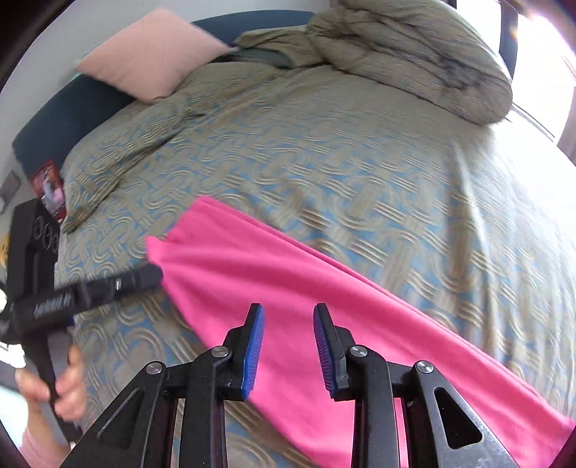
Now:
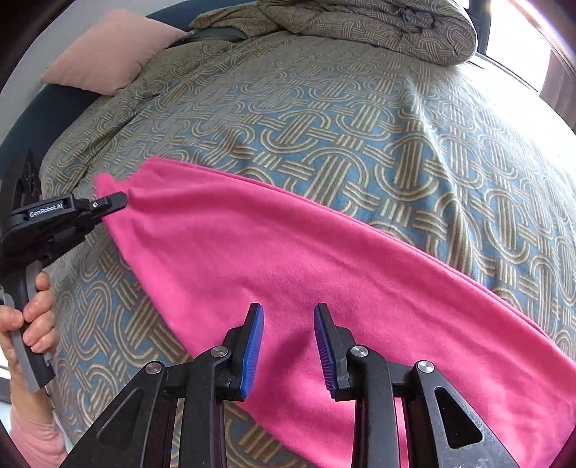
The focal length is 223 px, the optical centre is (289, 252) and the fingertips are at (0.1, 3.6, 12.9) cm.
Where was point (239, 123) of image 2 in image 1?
[306, 180]
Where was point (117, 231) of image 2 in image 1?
[169, 284]
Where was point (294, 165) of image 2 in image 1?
[368, 246]
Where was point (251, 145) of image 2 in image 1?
[324, 214]
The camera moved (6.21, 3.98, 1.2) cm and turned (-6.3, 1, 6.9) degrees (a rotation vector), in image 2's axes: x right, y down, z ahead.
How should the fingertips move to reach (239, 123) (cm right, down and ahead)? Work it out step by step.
Match in image 1: (306, 180)
Lens distortion: too large to triangulate
Estimated depth ≈ 22.7 cm
Right of the camera ≈ -5.9 cm
Down from the camera ≈ -15.3 cm
Offset = (right, down, depth) - fingertips = (-5.9, -15.3, 22.7) - (0.1, 3.6, 12.9) = (-6.0, -18.9, 9.8) cm
Between the fingers? no
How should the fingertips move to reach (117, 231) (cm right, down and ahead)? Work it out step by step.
Match in image 1: (169, 284)
Lens distortion: too large to triangulate
Estimated depth ≈ 17.0 cm
Right of the camera ≈ -17.0 cm
Down from the camera ≈ -2.1 cm
Offset = (right, down, depth) - fingertips = (-17.0, -2.1, 17.0) - (0.1, 3.6, 12.9) = (-17.1, -5.7, 4.1) cm
Between the fingers? no
